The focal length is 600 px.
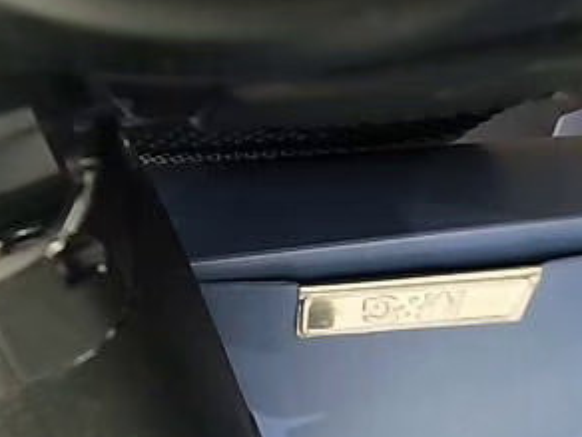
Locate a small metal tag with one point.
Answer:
(417, 306)

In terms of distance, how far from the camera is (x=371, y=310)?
88 mm

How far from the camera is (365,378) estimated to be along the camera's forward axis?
0.09 metres

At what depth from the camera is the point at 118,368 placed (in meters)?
0.05

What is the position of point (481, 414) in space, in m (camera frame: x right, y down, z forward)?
(0.031, 0.032, 0.099)

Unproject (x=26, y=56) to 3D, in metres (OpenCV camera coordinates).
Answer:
(-0.024, -0.014, 0.056)

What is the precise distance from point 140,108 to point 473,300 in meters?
0.05

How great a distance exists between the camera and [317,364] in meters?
0.09

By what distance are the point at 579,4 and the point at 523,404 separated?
0.218ft

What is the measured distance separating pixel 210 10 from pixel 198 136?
2.1 centimetres

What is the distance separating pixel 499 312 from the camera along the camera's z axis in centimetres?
9.0

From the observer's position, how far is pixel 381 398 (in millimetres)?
95

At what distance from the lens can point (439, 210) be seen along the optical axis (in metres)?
0.09

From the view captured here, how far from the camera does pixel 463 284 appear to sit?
8.8 cm
